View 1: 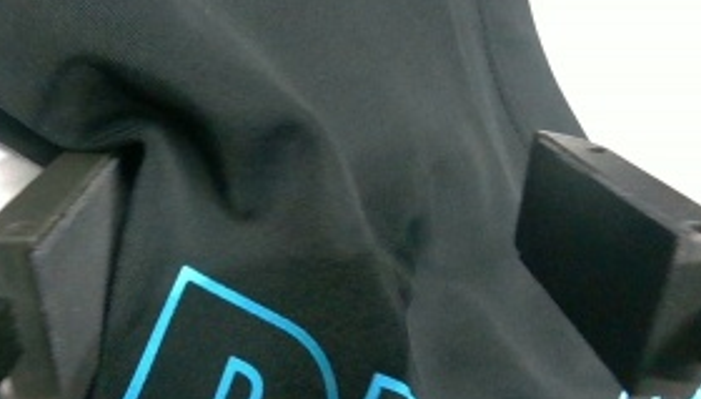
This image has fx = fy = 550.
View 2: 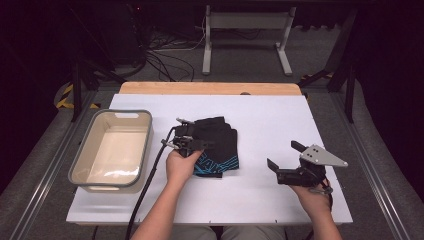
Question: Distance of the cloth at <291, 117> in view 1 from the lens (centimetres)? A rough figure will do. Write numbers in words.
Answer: ten centimetres

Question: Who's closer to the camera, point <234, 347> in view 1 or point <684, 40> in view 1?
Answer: point <234, 347> in view 1

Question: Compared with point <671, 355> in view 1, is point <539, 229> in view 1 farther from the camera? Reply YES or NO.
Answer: YES

